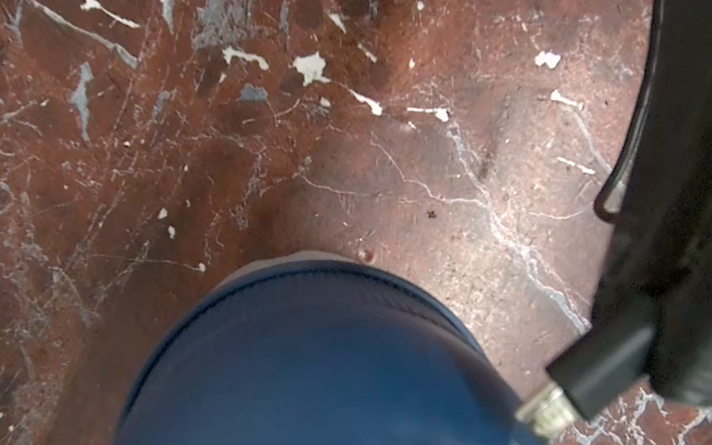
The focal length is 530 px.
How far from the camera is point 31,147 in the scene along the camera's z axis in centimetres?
16.1

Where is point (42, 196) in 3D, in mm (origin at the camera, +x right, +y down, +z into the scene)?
(-100, -7, 162)

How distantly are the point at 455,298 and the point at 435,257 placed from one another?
1.6 centimetres

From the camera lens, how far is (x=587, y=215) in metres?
0.196

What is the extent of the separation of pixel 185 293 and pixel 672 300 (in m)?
0.142

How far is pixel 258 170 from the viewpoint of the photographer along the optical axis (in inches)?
6.84

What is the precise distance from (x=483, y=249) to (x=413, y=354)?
111 mm

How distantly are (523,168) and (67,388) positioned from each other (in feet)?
0.557

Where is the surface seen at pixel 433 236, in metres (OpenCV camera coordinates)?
(0.026, 0.005, 0.186)

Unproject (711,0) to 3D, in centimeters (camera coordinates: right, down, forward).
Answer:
(3.9, -2.3, 6.3)

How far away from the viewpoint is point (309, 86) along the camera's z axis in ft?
0.573

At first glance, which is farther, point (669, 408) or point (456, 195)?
point (669, 408)

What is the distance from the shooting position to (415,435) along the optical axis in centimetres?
7.3

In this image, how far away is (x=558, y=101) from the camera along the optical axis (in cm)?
19.1

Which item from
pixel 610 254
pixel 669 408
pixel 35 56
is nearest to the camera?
pixel 610 254

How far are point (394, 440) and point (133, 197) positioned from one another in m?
0.127

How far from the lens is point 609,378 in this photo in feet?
0.231

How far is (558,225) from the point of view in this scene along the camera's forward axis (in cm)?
19.4

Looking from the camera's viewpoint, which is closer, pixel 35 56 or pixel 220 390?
pixel 220 390

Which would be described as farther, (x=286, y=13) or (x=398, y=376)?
(x=286, y=13)

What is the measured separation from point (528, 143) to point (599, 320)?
125 millimetres

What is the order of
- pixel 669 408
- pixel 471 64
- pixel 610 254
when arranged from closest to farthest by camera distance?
pixel 610 254, pixel 471 64, pixel 669 408

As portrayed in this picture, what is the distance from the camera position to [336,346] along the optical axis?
0.273ft
